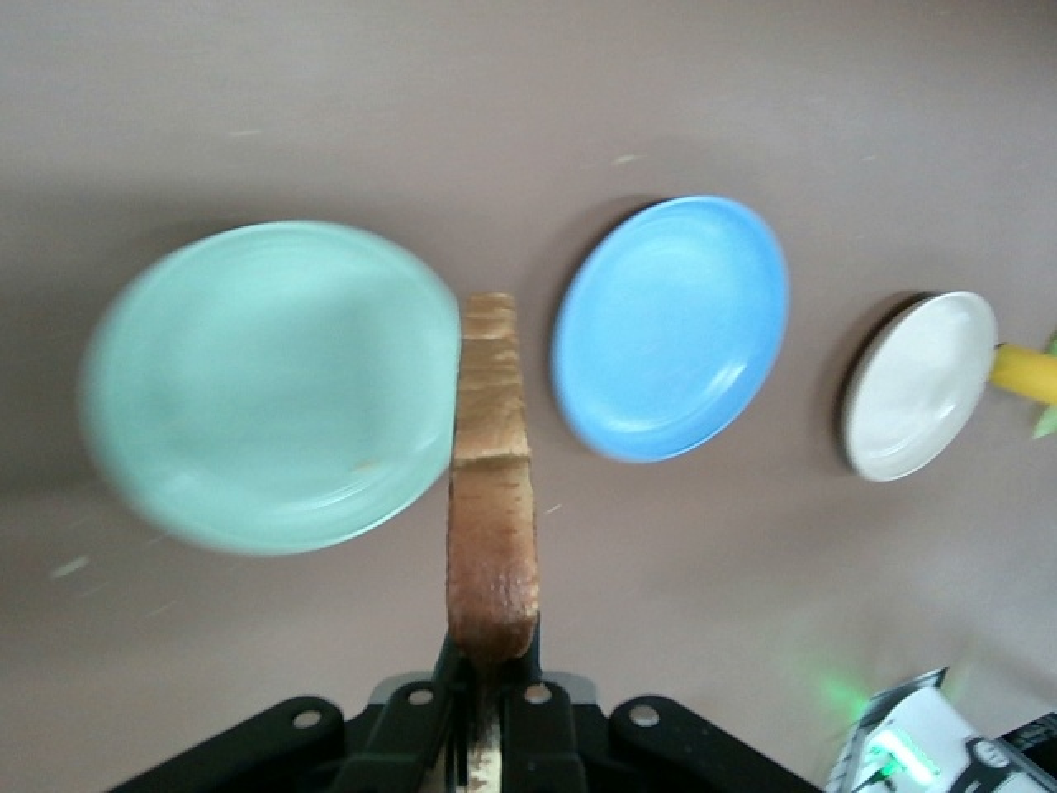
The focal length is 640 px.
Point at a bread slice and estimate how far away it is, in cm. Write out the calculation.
Location: (492, 478)
Edges: (450, 482), (530, 482)
Size in pixels = 530 − 450 = 80 px
Physical size ≈ 1.7 cm
Depth = focal length × physical size / size in pixels = 640 × 1.7 / 80 = 13.6 cm
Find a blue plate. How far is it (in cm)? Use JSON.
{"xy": [671, 327], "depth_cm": 47.3}
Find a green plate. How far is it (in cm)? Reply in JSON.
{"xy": [273, 384], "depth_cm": 37.4}
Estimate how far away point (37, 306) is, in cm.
32.0
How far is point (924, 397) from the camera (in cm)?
63.9
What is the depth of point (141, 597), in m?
0.40
